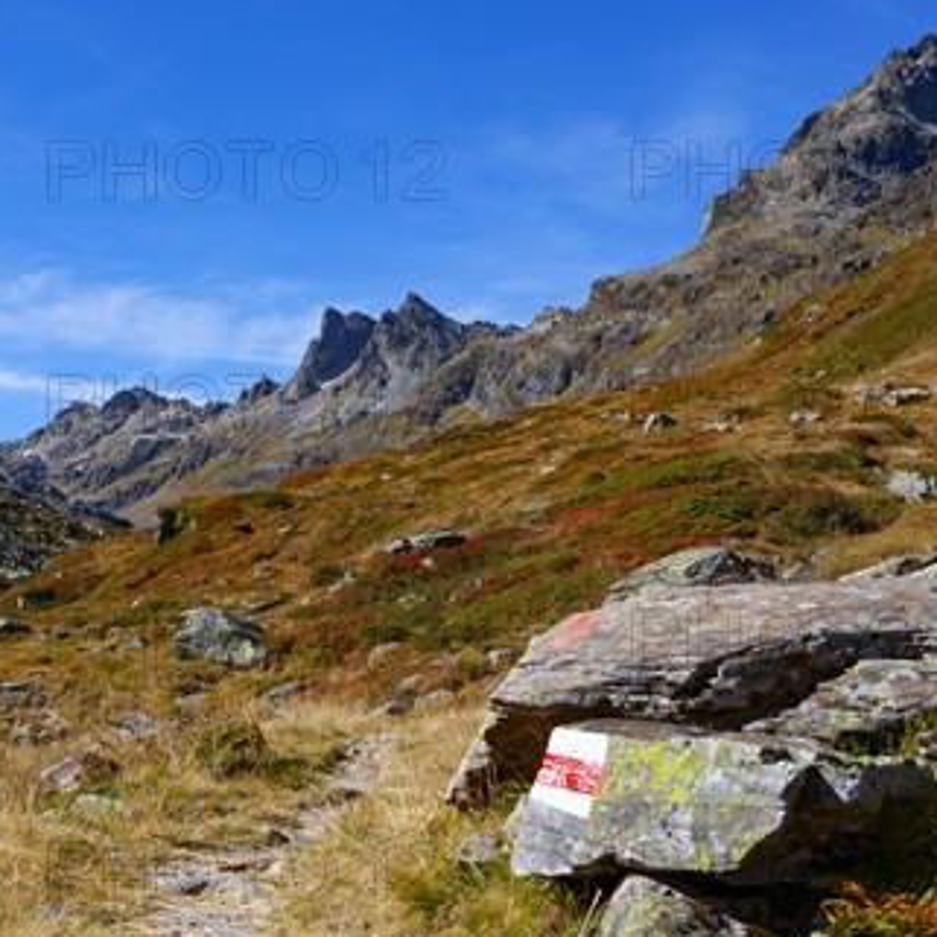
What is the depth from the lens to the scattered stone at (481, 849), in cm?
647.7
